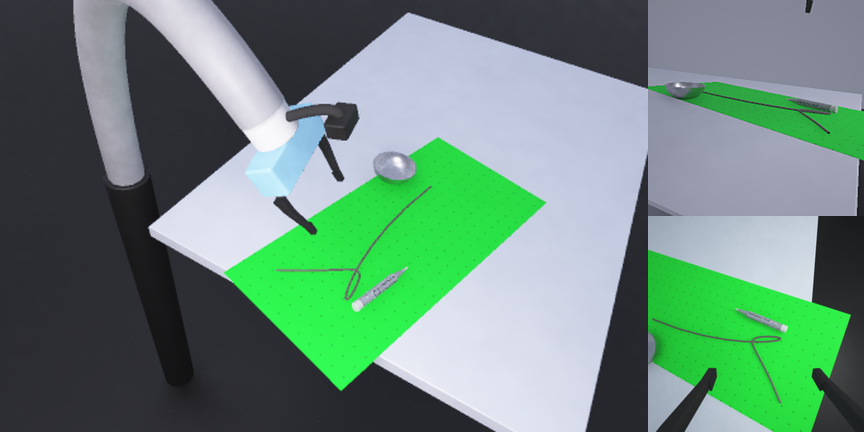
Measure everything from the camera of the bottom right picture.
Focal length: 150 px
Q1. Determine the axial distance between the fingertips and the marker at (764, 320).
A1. 200 millimeters

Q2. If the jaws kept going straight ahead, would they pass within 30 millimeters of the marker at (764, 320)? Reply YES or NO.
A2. YES

